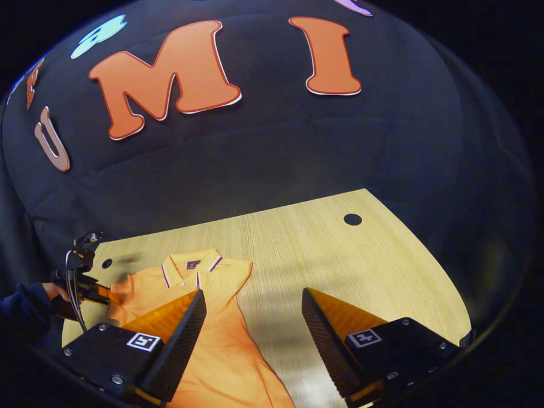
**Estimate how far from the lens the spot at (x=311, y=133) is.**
0.463 m.

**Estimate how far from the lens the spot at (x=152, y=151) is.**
0.403 m.

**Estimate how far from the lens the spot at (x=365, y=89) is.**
0.380 m.

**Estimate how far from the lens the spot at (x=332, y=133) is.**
0.469 m.

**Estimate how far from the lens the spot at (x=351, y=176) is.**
0.593 m.

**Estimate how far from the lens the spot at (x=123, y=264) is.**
0.442 m.

